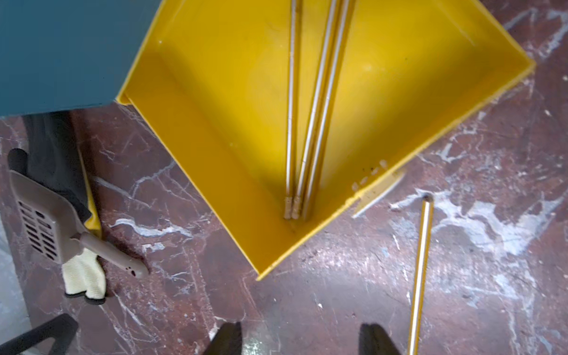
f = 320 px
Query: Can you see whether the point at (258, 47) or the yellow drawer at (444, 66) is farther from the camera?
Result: the point at (258, 47)
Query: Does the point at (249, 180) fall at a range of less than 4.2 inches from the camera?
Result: no
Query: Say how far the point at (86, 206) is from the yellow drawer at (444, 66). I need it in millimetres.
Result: 385 millimetres
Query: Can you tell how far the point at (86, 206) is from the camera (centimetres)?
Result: 37.5 centimetres
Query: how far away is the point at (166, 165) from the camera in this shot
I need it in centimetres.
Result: 32.0 centimetres
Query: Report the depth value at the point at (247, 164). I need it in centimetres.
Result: 26.7 centimetres
